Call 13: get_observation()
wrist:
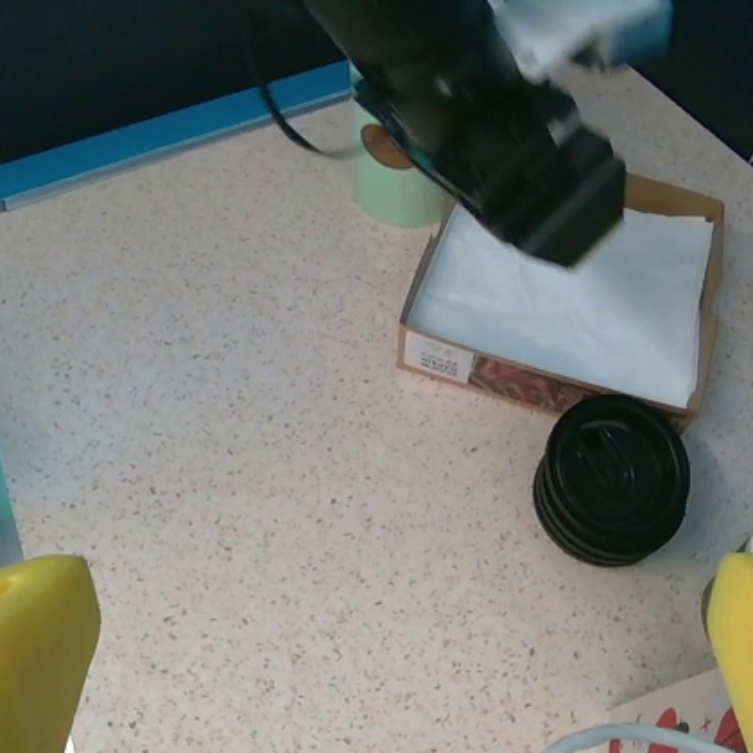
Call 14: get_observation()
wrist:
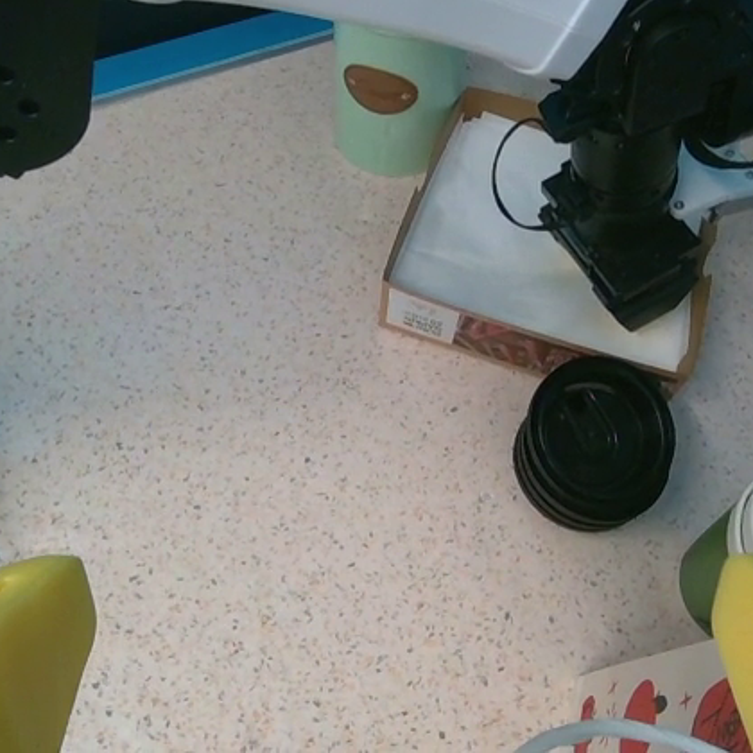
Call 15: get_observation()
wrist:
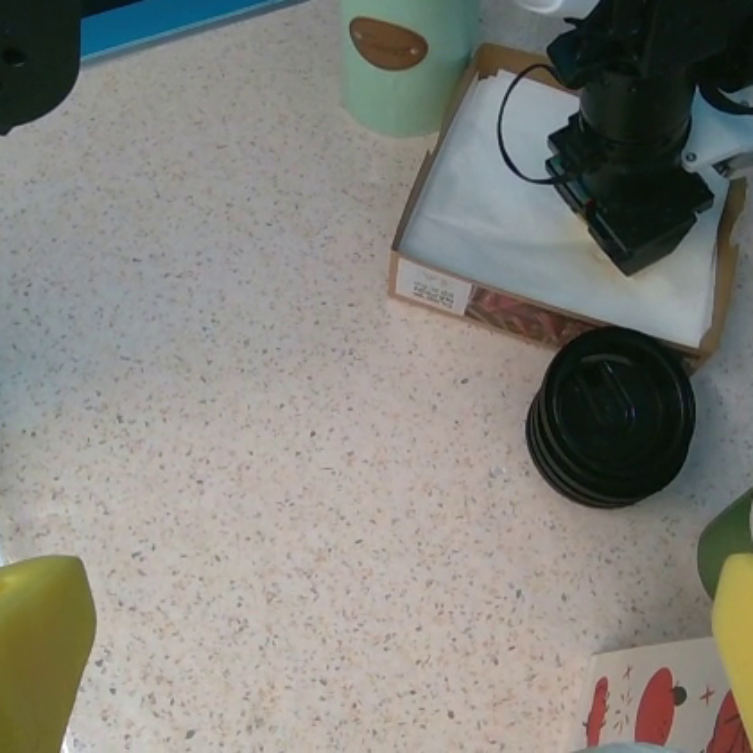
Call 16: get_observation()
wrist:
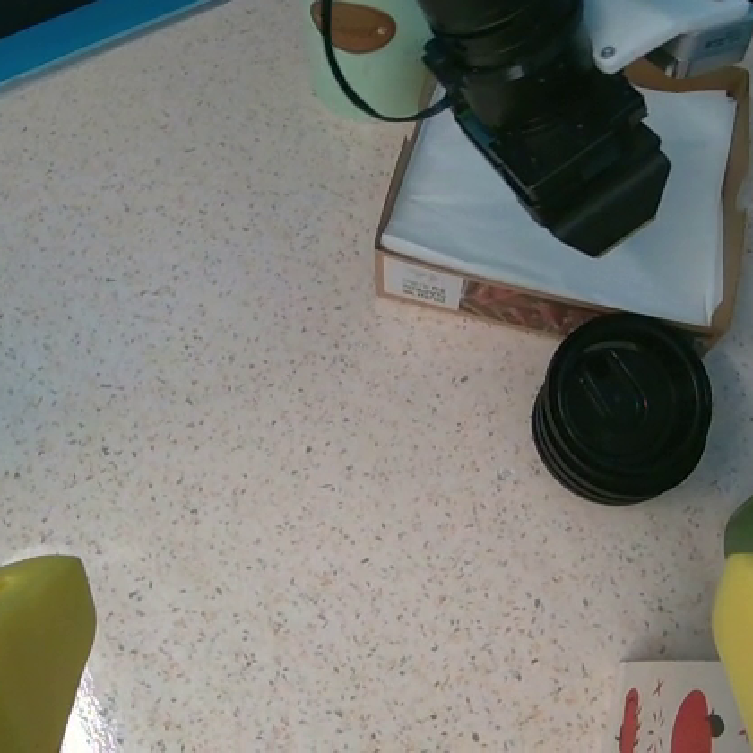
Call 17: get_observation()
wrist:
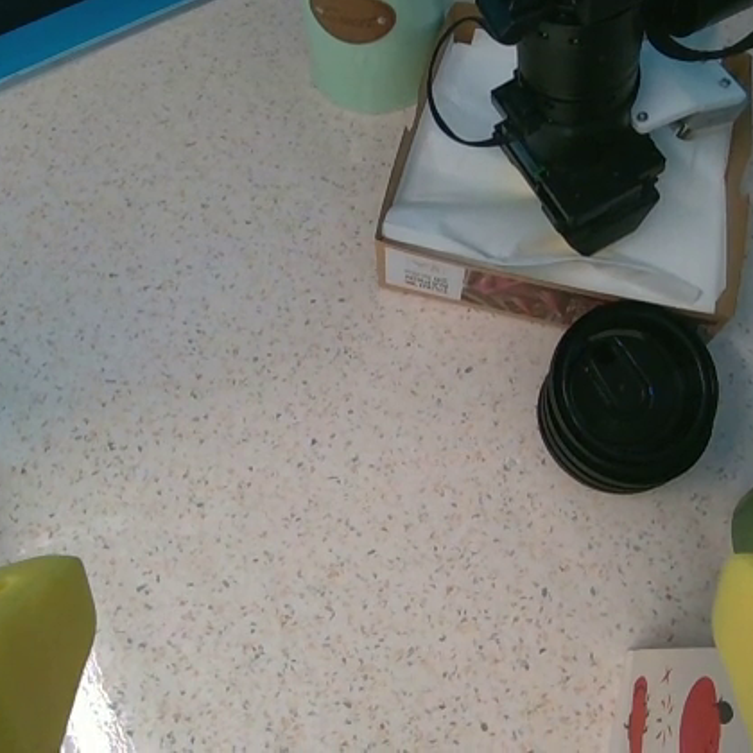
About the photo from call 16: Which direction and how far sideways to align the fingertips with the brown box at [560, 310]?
Right by 9.7 cm
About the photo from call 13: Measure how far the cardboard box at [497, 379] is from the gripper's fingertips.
41.1 cm
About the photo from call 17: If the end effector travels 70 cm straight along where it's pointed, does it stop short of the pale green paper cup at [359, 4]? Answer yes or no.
No
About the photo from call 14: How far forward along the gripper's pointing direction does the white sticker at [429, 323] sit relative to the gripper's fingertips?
36.6 cm
